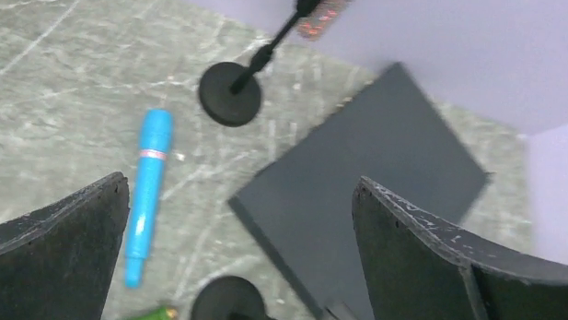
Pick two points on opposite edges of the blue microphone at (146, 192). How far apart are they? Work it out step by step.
True span ~ 23.6 cm
Edges: (131, 287), (160, 110)
Span in pixels = sqrt((160 - 131)**2 + (287 - 110)**2) = 179 px
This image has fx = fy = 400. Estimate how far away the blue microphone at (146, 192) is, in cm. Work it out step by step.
Depth = focal length * true span / span in pixels = 400 * 23.6 / 179 = 52.7 cm
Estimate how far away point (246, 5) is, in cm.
67.7
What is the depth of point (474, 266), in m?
0.07
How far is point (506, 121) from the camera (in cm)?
91.2
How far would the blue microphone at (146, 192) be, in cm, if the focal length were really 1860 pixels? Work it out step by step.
Depth = focal length * true span / span in pixels = 1860 * 23.6 / 179 = 245.2 cm
